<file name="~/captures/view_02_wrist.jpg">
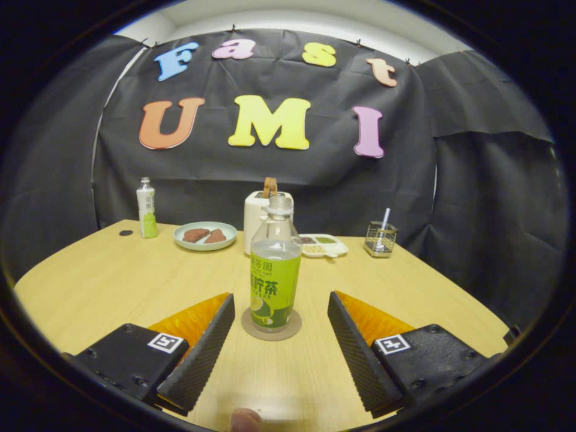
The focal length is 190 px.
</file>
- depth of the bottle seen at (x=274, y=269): 0.203 meters
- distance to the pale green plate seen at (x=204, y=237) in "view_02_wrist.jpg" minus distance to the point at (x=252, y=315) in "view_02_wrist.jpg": 0.323 meters
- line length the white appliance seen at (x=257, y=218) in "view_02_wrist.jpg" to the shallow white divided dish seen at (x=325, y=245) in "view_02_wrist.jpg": 0.230 meters
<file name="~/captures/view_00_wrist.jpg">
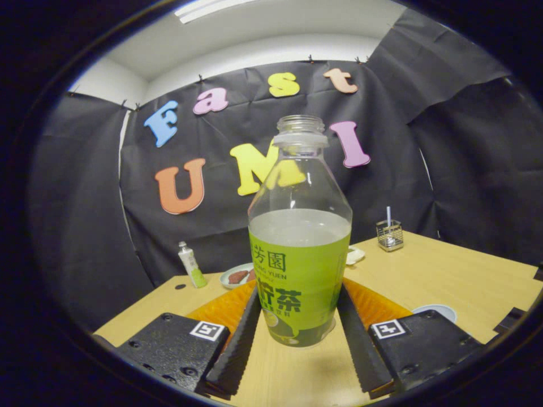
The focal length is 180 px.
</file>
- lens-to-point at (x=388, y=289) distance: 0.300 meters
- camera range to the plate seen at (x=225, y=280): 0.596 meters
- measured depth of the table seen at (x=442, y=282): 0.215 meters
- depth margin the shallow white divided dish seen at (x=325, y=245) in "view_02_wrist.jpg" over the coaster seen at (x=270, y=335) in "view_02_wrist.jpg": 0.329 meters
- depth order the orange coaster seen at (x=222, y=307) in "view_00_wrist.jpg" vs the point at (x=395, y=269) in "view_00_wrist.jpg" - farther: the point at (x=395, y=269) in "view_00_wrist.jpg"
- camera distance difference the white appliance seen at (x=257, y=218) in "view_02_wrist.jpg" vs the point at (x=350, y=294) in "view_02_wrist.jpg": 0.104 meters
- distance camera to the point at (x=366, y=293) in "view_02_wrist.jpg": 0.341 meters
